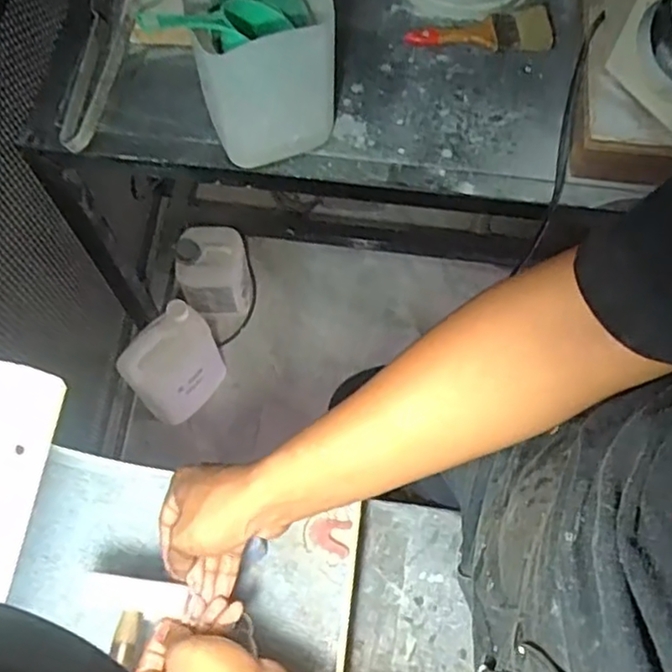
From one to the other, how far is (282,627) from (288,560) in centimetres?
6.1

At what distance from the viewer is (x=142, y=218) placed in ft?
4.211

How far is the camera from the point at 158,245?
4.330ft

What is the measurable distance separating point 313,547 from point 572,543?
0.344m

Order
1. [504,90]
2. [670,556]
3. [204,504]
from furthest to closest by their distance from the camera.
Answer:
1. [504,90]
2. [204,504]
3. [670,556]

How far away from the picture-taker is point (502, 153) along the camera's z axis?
860 millimetres

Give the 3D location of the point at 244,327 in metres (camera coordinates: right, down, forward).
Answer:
(-0.209, -0.018, 1.514)

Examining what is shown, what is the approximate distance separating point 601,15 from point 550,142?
15.9 centimetres

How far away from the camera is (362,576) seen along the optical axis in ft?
2.078

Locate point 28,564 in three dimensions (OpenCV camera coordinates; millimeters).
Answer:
(-277, 205, 588)

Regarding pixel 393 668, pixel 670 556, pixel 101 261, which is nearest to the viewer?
pixel 670 556

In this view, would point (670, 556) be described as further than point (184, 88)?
No

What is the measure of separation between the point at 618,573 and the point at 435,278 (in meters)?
1.268

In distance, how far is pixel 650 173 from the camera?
798mm

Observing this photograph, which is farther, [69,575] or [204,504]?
[69,575]

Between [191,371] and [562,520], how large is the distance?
102.0 cm

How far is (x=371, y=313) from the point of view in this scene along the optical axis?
155.7 centimetres

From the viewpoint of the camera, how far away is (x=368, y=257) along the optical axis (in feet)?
4.993

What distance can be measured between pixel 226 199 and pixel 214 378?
0.368m

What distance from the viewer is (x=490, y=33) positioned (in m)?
0.923

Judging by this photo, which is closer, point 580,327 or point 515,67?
point 580,327

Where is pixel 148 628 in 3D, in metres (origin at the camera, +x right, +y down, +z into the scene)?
(-0.152, 0.238, 0.528)

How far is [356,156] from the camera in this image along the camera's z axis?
851 millimetres
